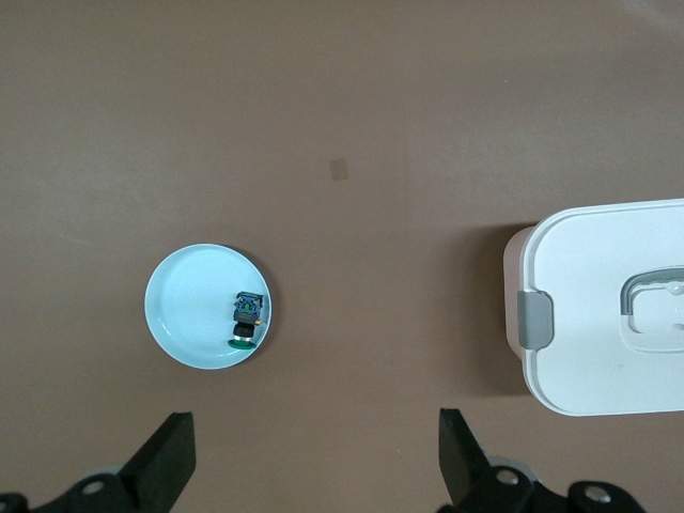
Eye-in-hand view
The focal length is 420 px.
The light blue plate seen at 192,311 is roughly 18.6 cm across.
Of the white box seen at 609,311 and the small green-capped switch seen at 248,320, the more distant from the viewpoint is the small green-capped switch.
